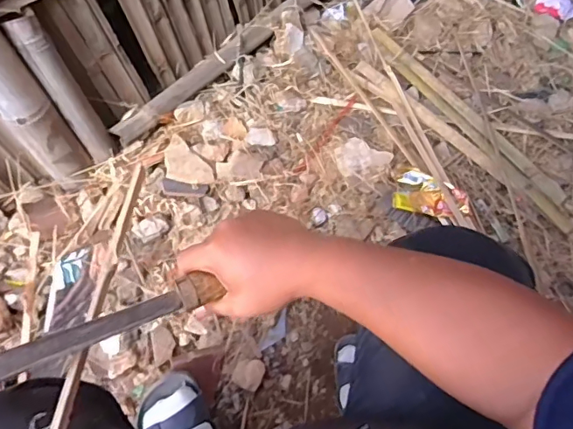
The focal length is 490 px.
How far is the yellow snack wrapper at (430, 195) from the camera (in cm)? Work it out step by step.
Endpoints: (393, 193), (472, 212)
Physical size ≈ 15.5 cm
Size in pixels = √((472 - 393)² + (212 - 193)²) = 81 px
Depth = focal length × physical size / size in pixels = 490 × 15.5 / 81 = 93.8 cm
